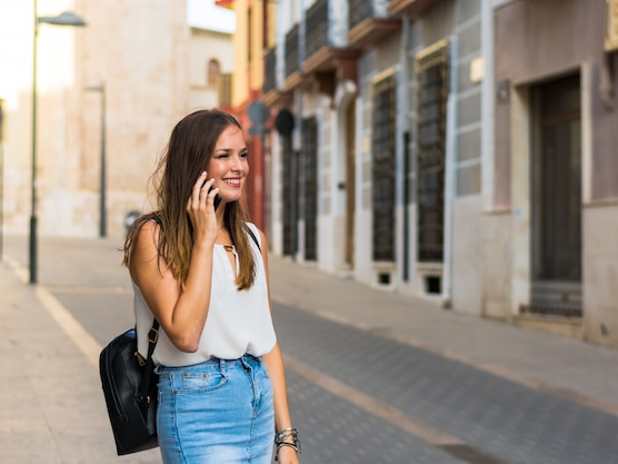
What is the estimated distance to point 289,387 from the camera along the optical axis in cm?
1028

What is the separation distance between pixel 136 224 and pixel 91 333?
32.8ft

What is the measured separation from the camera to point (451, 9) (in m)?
18.8

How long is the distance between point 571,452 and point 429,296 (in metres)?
11.8

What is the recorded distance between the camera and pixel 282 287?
2136 cm

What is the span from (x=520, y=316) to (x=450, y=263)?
8.91ft

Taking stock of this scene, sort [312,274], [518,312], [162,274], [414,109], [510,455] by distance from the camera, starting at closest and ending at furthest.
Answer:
1. [162,274]
2. [510,455]
3. [518,312]
4. [414,109]
5. [312,274]

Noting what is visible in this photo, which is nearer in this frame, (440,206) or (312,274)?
(440,206)

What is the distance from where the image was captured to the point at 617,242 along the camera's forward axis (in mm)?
13853

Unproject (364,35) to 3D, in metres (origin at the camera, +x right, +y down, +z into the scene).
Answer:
(0.93, -3.32, 22.06)

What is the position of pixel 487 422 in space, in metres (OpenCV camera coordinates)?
(1.20, 1.28, 8.79)

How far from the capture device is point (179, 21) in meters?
54.6

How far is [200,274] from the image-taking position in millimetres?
3374

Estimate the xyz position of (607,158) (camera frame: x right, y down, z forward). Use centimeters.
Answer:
(325, -80, 1421)

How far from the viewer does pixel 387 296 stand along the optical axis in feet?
65.9

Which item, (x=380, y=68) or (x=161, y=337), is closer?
(x=161, y=337)

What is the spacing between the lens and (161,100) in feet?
178

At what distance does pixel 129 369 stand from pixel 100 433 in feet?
14.7

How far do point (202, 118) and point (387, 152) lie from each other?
18294 mm

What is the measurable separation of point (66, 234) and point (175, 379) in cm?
4652

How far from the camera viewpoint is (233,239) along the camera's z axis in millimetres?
3616

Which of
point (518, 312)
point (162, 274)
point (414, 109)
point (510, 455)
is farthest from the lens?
point (414, 109)
